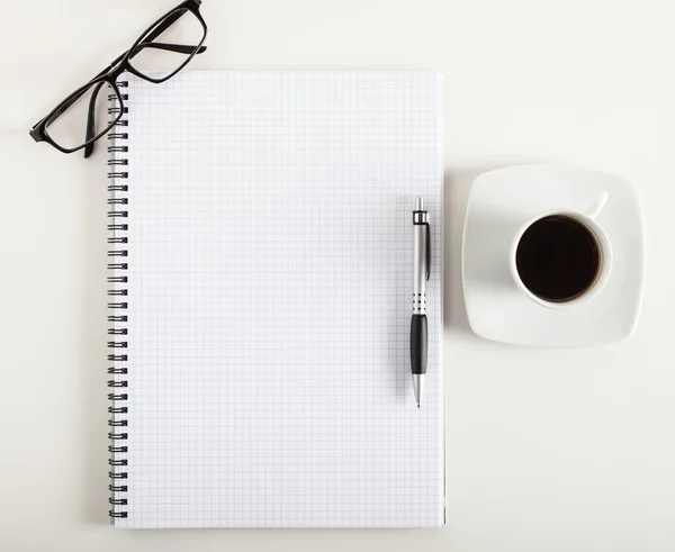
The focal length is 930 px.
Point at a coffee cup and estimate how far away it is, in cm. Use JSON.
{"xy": [561, 256], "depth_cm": 57.9}
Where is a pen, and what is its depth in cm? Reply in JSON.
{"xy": [420, 296], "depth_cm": 61.4}
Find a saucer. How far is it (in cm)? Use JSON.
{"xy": [496, 242], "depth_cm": 59.6}
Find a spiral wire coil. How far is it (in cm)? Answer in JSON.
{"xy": [118, 307], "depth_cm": 62.4}
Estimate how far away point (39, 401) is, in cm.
63.5
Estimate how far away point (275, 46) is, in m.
0.629
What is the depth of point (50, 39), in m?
0.630
